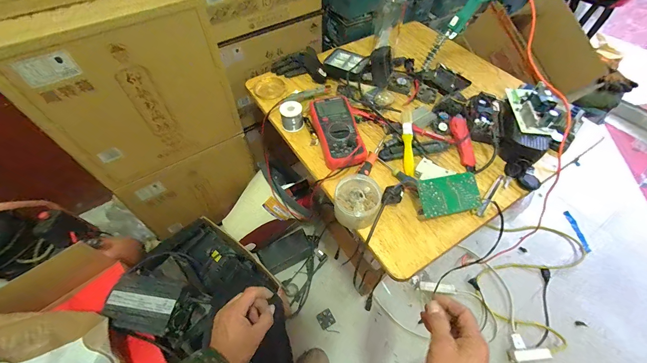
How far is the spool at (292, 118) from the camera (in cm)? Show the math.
Edge pixels: (291, 100), (291, 132)
Real size across the view ≈ 7.7 cm
Size in the image = 132 - 100 = 32 px
Focal length ≈ 280 px
Depth = focal length × real size / size in the image = 280 × 7.7 / 32 = 67.4 cm
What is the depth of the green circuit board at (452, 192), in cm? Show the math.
Edge pixels: (419, 200), (478, 189)
Real size across the view ≈ 11.6 cm
Size in the image = √((478 - 419)² + (200 - 189)²) = 60 px
Depth = focal length × real size / size in the image = 280 × 11.6 / 60 = 54.1 cm
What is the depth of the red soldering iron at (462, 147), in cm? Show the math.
Edge pixels: (455, 116), (471, 171)
Real size across the view ≈ 13.0 cm
Size in the image = √((471 - 455)² + (171 - 116)²) = 57 px
Depth = focal length × real size / size in the image = 280 × 13.0 / 57 = 63.9 cm
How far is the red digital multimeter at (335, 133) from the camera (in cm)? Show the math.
Edge pixels: (326, 98), (349, 166)
Real size across the view ≈ 16.2 cm
Size in the image = √((349 - 326)² + (166 - 98)²) = 72 px
Depth = focal length × real size / size in the image = 280 × 16.2 / 72 = 63.0 cm
